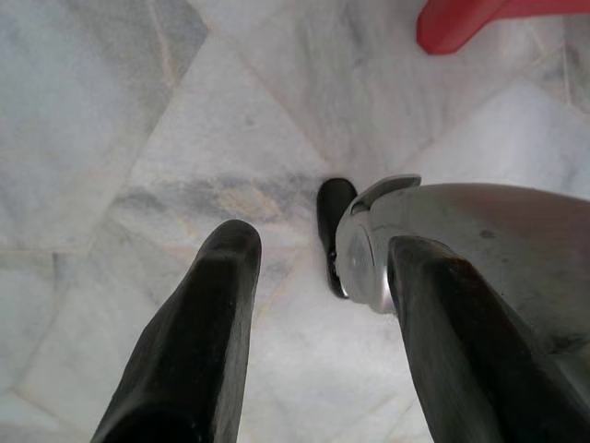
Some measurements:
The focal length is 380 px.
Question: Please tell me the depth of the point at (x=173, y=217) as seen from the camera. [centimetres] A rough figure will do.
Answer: 64 cm

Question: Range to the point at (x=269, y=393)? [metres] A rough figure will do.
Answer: 0.67 m

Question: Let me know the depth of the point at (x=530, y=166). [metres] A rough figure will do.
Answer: 0.61 m

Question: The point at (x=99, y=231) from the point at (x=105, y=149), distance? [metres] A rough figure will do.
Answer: 0.14 m

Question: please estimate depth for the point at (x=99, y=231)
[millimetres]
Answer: 649 mm

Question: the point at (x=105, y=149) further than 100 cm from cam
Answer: no

